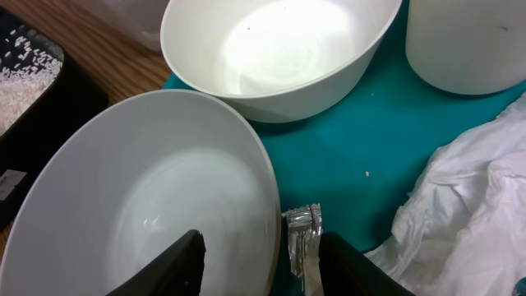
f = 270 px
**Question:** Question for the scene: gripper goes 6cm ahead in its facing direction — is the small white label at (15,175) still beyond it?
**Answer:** yes

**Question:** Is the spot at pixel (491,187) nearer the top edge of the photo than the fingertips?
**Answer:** Yes.

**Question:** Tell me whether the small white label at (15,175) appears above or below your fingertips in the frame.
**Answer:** The small white label at (15,175) appears above the fingertips in the frame.

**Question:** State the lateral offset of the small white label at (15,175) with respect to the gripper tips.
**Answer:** Looks like 15.6cm to the left.

